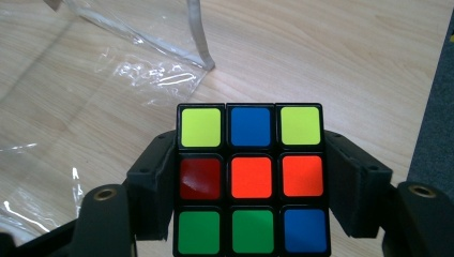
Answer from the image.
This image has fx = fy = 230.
Side to side, the width of the cube is about 1.4 cm.
